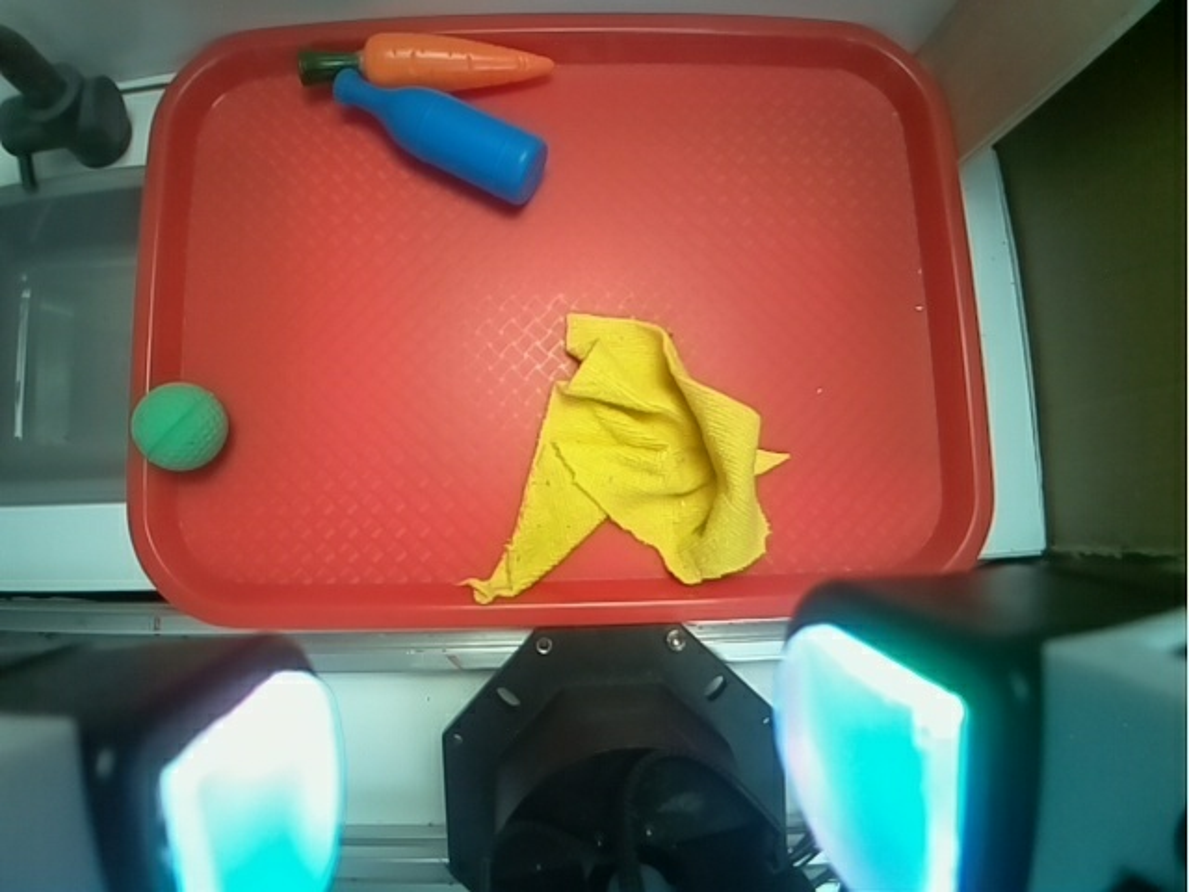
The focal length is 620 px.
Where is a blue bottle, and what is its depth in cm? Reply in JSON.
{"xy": [456, 138], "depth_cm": 27.8}
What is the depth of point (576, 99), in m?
0.307
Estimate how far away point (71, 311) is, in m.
0.300
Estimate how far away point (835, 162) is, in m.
0.305
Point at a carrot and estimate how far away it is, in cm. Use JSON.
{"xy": [394, 60], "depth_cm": 28.6}
